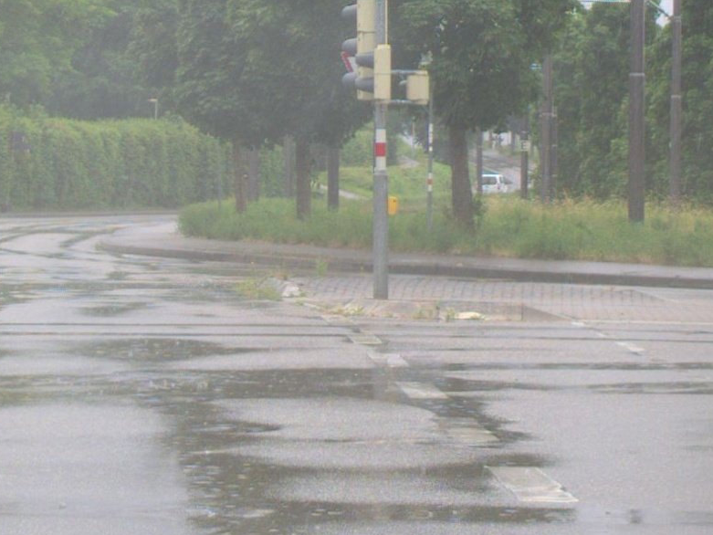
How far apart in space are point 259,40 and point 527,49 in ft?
40.7

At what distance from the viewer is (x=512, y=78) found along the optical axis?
52.4m

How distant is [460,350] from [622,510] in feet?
36.5

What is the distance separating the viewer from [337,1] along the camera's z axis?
171 feet

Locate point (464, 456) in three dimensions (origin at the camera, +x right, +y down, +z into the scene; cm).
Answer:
(54, 95, 1584)

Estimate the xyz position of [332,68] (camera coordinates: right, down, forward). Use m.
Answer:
(-0.39, -3.33, 52.77)

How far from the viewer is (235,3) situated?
205ft

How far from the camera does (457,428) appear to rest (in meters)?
17.6

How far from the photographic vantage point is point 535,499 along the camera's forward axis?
13997mm

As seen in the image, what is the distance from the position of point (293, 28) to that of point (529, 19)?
163 inches

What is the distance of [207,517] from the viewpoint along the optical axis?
13.1 meters

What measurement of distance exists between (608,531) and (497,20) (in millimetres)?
38834

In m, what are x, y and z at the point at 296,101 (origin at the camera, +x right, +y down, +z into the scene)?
(-1.19, -3.29, 62.44)

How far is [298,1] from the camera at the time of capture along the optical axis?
52.1m

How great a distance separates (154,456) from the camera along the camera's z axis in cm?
1566

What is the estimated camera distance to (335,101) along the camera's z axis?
62.2 meters
